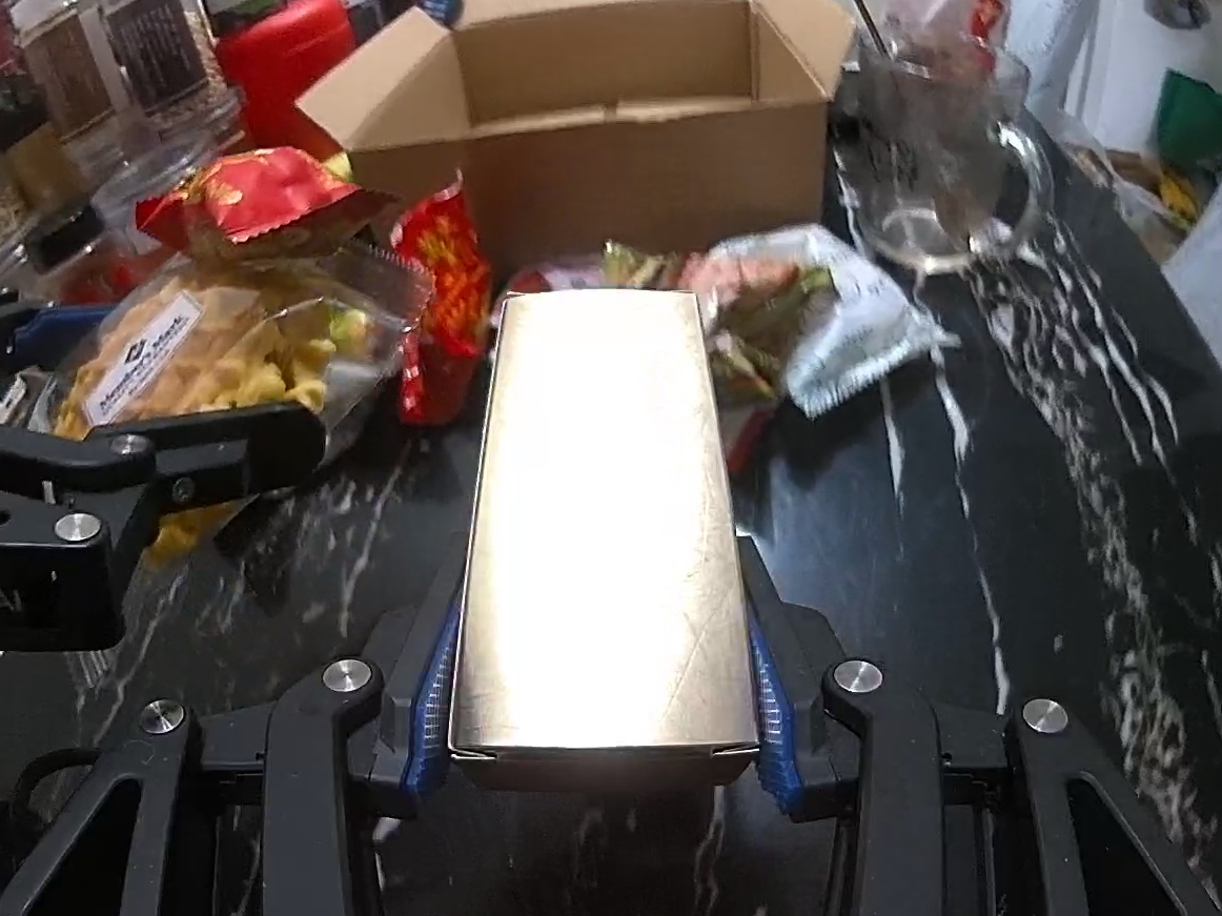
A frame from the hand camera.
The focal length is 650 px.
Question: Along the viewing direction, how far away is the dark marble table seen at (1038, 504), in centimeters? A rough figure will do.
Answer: 20 centimeters

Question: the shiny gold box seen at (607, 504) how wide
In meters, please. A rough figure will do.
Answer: 0.04 meters

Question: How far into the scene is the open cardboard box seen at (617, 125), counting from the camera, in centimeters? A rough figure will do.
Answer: 27 centimeters

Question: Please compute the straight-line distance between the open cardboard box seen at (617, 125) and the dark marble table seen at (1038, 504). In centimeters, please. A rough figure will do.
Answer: 23 centimeters

